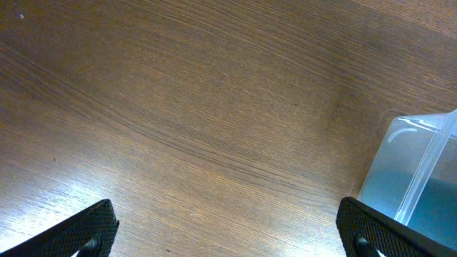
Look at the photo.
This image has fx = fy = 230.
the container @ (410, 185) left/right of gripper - right
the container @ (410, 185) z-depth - 8.4 inches
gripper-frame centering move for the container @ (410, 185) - right by 6.7 inches, down by 2.7 inches
